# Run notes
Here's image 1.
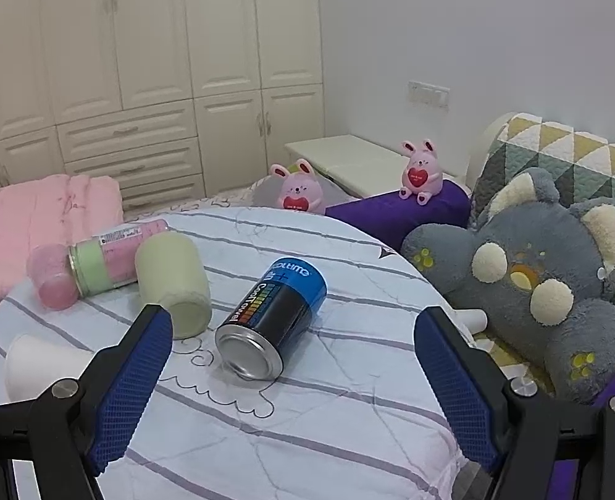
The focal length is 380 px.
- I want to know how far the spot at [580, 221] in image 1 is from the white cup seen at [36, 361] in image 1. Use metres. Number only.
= 0.885
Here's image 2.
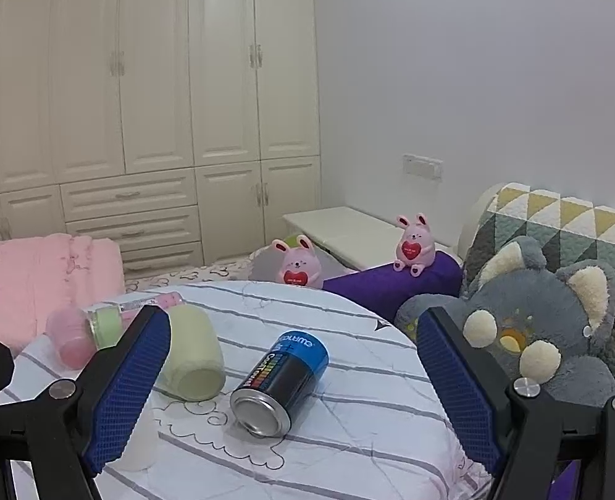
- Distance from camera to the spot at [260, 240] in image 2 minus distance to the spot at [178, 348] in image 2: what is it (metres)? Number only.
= 1.968
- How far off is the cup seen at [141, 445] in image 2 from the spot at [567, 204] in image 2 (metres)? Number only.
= 1.062
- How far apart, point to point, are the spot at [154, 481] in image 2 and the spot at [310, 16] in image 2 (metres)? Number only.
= 2.425
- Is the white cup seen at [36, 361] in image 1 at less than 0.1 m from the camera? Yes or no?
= no
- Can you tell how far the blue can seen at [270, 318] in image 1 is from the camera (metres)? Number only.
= 0.309
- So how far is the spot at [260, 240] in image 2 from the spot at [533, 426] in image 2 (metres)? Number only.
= 2.315
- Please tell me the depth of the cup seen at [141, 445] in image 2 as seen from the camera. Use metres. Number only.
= 0.313
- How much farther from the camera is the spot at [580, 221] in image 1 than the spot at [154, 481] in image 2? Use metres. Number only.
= 0.365
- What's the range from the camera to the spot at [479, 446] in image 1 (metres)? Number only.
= 0.072
